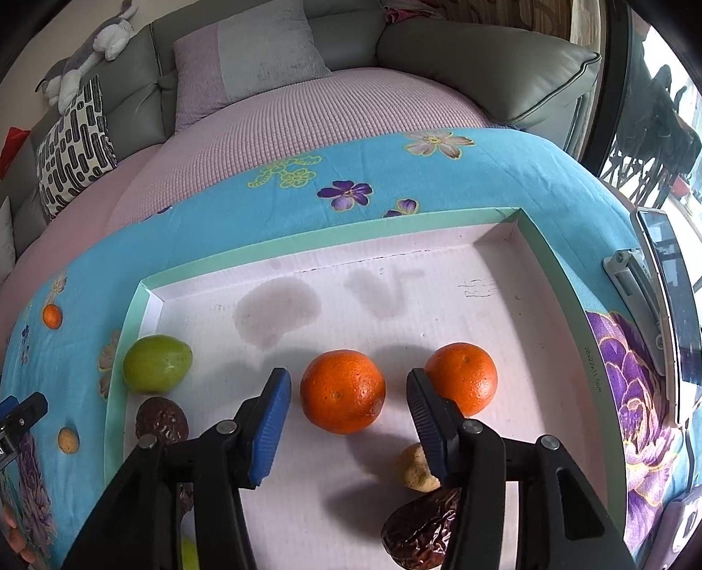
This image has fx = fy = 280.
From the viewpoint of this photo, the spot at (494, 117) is 0.34 m away.
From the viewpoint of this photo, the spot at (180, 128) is 0.52 m away.
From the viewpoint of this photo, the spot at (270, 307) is 0.17 m away.
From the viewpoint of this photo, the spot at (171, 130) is 0.66 m away.
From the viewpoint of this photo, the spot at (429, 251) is 0.18 m away.
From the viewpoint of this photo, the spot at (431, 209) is 0.21 m away.
